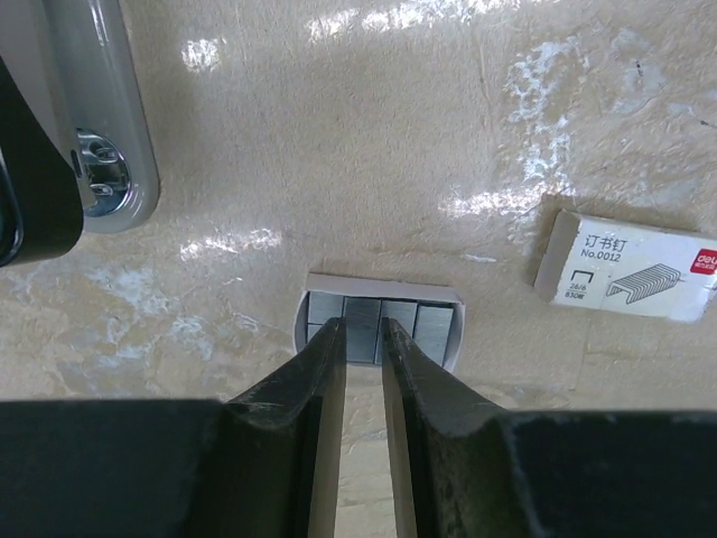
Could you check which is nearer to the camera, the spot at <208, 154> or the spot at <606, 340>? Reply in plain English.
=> I'd say the spot at <208, 154>.
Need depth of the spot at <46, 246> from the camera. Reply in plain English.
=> Its depth is about 10.6 cm.
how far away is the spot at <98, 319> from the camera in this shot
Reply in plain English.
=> The depth is 17.1 cm.
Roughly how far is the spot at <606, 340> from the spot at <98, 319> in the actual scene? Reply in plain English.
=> About 20.1 cm apart.
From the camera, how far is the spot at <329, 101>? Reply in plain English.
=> Around 13.8 cm.
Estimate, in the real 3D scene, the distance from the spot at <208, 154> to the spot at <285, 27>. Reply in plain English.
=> roughly 4.6 cm
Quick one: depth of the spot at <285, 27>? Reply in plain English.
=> The camera is 13.0 cm from the spot at <285, 27>.
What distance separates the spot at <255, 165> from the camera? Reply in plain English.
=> Looks like 14.6 cm.
